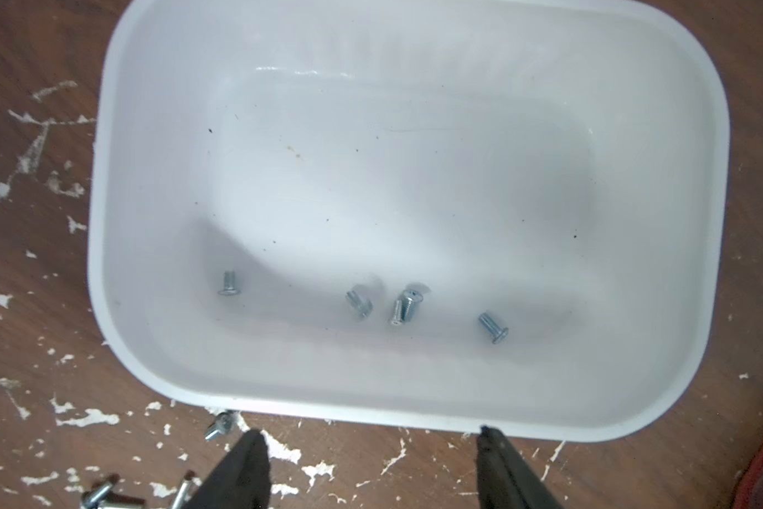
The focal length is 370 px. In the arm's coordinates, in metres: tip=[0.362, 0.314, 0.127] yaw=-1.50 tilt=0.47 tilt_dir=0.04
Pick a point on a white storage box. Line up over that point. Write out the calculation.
White storage box: pixel (409, 418)
Where the gripper would land: (367, 340)
Offset right in the image ~ 0.016 m
Offset up in the image ~ -0.014 m
Image right, in the arm's axes = (cos(yaw), sin(yaw)) = (cos(-1.50), sin(-1.50)) = (0.071, -0.997)
Image up, in the arm's axes = (-sin(yaw), cos(yaw)) = (0.997, 0.071)
Move = offset right * image right + offset up * image up = 0.016 * (0.071, -0.997) + (-0.014) * (0.997, 0.071) = (-0.013, -0.017) m
Goal = tip + move = (0.362, 0.314) + (-0.013, -0.017) = (0.349, 0.297) m
Length of the move = sqrt((-0.013)**2 + (-0.017)**2) = 0.021 m
Lined up before the move (within 0.02 m)? 0.021 >= 0.02, so no
